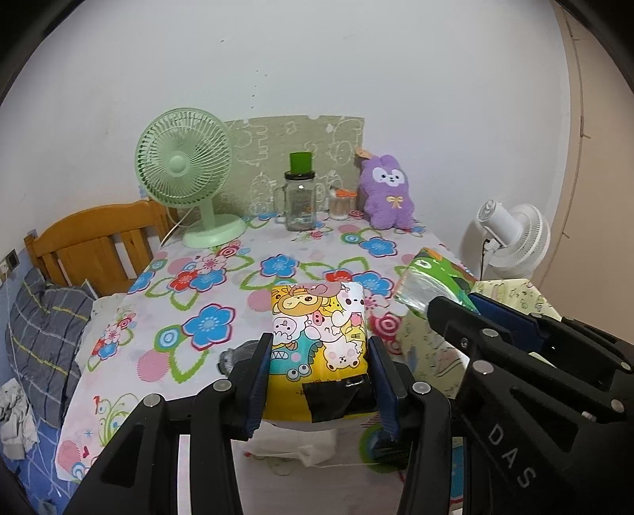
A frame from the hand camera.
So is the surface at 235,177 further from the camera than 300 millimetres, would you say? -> yes
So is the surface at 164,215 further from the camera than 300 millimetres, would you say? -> yes
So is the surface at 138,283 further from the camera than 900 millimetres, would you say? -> no
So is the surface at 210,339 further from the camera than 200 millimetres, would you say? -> yes
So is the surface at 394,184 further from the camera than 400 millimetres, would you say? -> yes
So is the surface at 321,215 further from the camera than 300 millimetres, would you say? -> yes
